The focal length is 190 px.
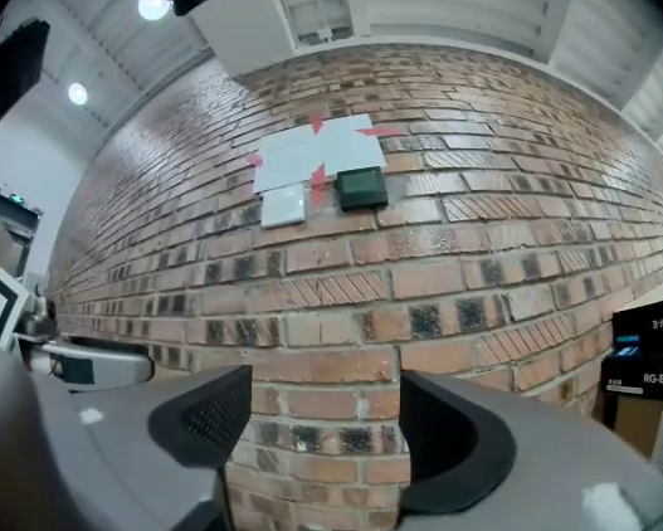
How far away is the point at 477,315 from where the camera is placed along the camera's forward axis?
0.818 feet

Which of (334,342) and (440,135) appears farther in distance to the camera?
(440,135)

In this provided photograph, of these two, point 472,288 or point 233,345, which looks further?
point 233,345

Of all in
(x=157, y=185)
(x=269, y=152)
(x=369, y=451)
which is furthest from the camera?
(x=157, y=185)

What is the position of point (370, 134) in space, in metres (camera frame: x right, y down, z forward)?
(0.093, -0.308, 0.398)

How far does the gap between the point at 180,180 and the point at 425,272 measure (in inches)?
29.10

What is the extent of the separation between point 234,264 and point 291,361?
0.216 m

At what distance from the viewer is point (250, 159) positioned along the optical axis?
0.446 m

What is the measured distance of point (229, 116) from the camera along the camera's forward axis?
573mm

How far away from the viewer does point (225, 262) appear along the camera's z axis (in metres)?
0.358

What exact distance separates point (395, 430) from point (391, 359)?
11.3 centimetres

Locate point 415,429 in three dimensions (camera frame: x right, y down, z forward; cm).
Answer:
(3.7, 6.8, 6.0)

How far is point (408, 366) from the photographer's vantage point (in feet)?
0.809

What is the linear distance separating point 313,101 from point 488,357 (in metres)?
0.754

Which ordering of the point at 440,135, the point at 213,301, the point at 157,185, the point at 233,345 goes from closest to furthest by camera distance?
the point at 233,345, the point at 213,301, the point at 440,135, the point at 157,185

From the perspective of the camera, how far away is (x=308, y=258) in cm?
32.6

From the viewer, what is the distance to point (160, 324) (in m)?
0.349

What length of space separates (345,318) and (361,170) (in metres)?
0.277

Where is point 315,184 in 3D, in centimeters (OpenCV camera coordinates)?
(-3.2, -16.6, 37.5)

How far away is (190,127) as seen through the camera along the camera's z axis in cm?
63.8

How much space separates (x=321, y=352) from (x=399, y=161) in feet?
1.285

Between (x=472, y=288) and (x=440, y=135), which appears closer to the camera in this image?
(x=472, y=288)

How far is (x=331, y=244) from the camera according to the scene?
327mm
